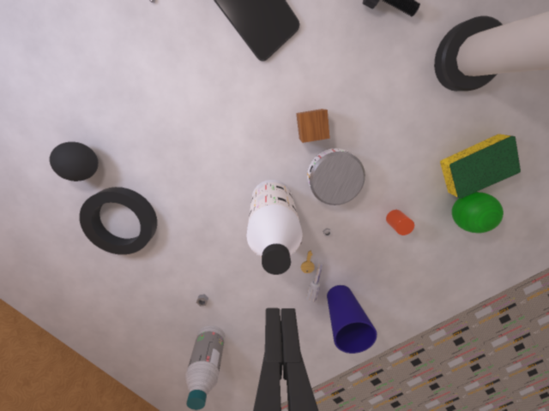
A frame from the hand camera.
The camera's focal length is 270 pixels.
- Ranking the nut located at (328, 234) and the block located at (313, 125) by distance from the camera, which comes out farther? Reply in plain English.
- It would be the nut.
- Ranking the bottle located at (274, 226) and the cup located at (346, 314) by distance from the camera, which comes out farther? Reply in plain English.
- It would be the cup.
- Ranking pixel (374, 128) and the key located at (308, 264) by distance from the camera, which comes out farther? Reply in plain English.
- It would be the key located at (308, 264).
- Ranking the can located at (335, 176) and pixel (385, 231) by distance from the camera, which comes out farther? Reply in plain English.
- It would be pixel (385, 231).
